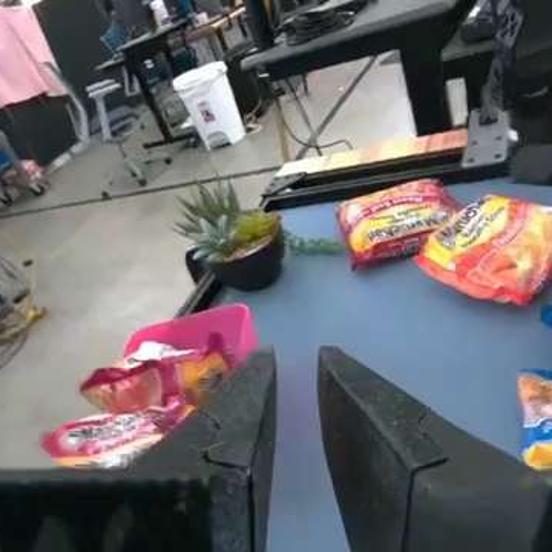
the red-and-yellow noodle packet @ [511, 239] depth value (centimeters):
45.2
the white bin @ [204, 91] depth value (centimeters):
397.8
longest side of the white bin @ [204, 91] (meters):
0.632
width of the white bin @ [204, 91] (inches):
15.0
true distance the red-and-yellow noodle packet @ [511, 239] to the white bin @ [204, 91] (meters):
3.874
